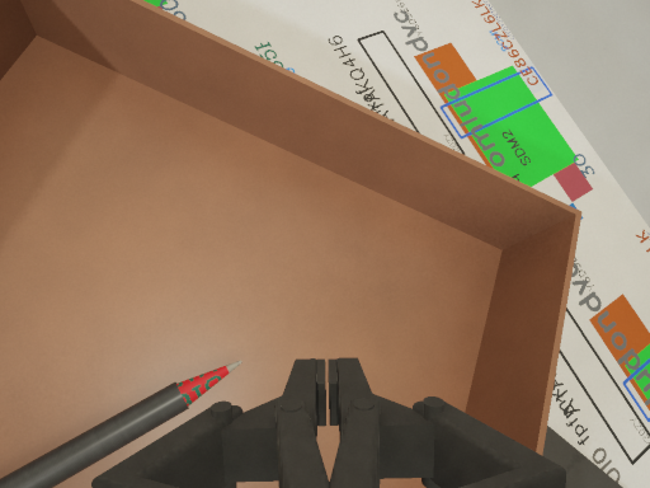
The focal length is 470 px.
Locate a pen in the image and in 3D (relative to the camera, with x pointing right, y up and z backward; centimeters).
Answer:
(113, 432), at (-6.9, -6.2, -15.4)

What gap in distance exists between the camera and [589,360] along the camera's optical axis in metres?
0.223

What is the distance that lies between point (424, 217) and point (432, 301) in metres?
0.040

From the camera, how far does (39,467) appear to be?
0.146 meters

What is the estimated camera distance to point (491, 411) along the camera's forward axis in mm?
178

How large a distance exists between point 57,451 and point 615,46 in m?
1.605

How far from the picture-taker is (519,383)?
0.556 feet

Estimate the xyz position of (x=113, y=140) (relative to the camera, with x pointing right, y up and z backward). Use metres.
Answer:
(-0.088, 0.043, -0.194)

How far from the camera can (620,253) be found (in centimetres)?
24.8

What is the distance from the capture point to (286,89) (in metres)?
0.174

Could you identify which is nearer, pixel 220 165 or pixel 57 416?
pixel 57 416

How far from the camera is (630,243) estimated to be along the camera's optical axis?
0.824 ft

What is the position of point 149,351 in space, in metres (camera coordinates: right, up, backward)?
(-0.065, -0.040, -0.173)

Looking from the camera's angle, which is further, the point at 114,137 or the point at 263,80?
the point at 114,137

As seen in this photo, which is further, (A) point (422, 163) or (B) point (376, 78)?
(B) point (376, 78)

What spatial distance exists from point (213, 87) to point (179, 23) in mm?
30

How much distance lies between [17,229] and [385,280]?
0.481ft

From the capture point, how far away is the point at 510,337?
0.187 m
